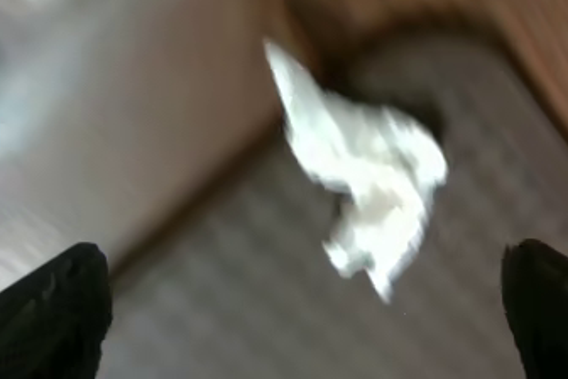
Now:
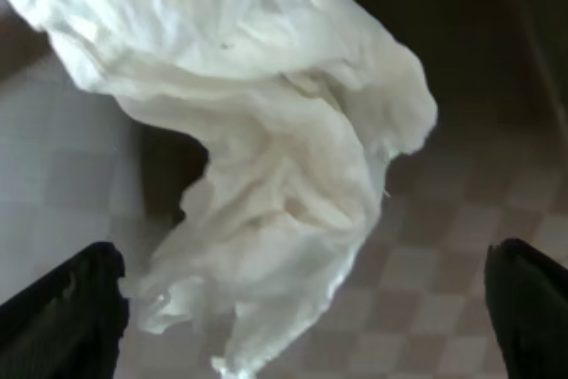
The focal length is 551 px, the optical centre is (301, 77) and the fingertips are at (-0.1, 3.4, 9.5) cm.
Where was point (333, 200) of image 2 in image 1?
[403, 205]
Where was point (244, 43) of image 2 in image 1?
[361, 150]
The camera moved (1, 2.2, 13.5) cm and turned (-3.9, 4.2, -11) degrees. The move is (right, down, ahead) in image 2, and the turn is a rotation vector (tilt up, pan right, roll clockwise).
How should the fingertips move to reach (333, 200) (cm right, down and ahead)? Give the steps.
Same point in image 1: (403, 205)
Lens distortion: small, but the parallax is too slight for a reliable depth
Depth ≈ 8.8 cm
Right of the camera = (x − centre x) × depth ÷ focal length = (333 − 301) × 8.8 ÷ 551 = 0.5 cm
Down from the camera = (y − centre y) × depth ÷ focal length = (200 − 77) × 8.8 ÷ 551 = 2.0 cm
Offset = (right, down, depth) − fingertips = (0.5, 2.0, 8.8) − (-0.1, 3.4, 9.5) = (0.6, -1.4, -0.7) cm
Would closing now pinch that exact spot? maybe
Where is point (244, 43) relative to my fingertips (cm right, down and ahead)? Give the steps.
Same point in image 1: (361, 150)
Lens distortion: small
Corrected for the turn = (361, 150) rotated by (3.9, -4.2, 11) degrees = (309, 118)
Shift in y = 118 − 43 = 75 px
Pixels from centre = 118 − 77 = 41 px
Depth = (focal length × move down − pixels from centre × move ahead) ÷ shift = (551 × 2.2 − 41 × 13.5) ÷ 75 = (1212.2 − 553.5) ÷ 75 = 658.7 ÷ 75 = 8.8 cm
Right of the camera = (x − centre x) × depth ÷ focal length = (244 − 301) × 8.8 ÷ 551 = -0.9 cm
Down from the camera = (y − centre y) × depth ÷ focal length = (43 − 77) × 8.8 ÷ 551 = -0.5 cm
Offset = (right, down, depth) − fingertips = (-0.9, -0.5, 8.8) − (-0.1, 3.4, 9.5) = (-0.8, -3.9, -0.7) cm
Would closing now pinch that exact spot? no
